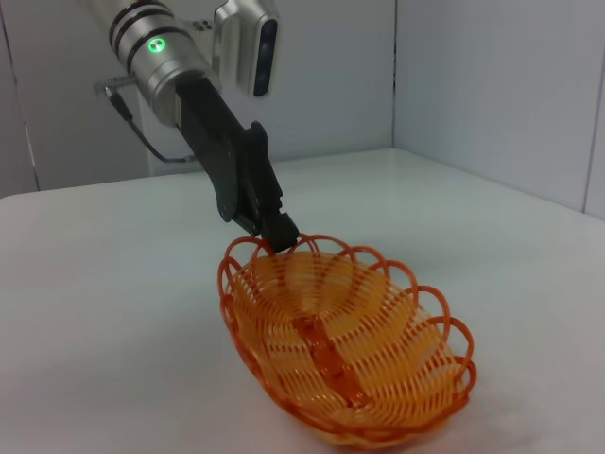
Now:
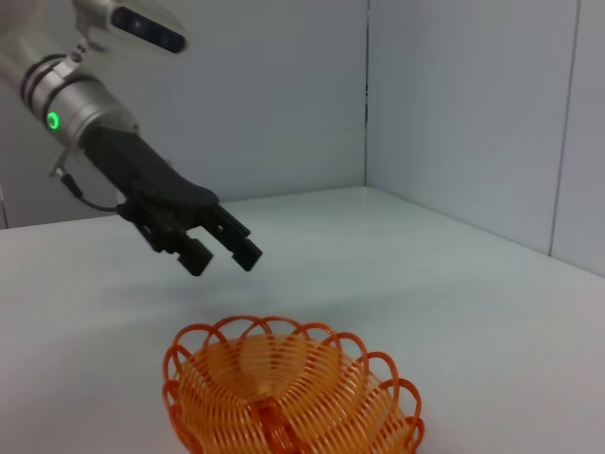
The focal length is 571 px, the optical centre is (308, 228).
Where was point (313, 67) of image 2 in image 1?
[340, 27]
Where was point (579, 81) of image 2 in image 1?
out of view
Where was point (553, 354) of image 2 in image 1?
[588, 304]
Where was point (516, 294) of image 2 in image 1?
[550, 249]
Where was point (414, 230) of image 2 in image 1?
[444, 189]
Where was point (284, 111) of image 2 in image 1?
[311, 72]
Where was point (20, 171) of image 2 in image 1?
[51, 137]
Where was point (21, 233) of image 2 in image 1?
[56, 195]
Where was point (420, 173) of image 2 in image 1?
[449, 133]
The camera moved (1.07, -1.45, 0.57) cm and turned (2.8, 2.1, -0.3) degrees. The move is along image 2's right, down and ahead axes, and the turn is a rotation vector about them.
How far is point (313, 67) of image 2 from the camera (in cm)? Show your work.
In image 1: (340, 27)
Lens distortion: small
With the camera's turn undone = (340, 27) rotated by (-2.8, -2.1, 0.3) degrees = (320, 58)
Shift in y = 58 − 67 = -9 px, too small to triangulate
Depth by eye ≈ 88.1 cm
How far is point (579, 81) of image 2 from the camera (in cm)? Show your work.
In image 1: out of view, so can't triangulate
Depth by eye ≈ 55.2 cm
